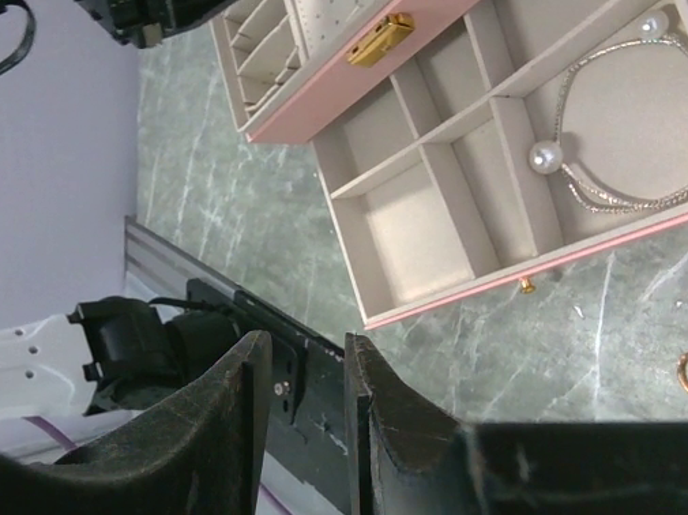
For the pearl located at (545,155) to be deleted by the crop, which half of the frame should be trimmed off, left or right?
right
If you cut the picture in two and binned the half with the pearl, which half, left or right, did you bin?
right
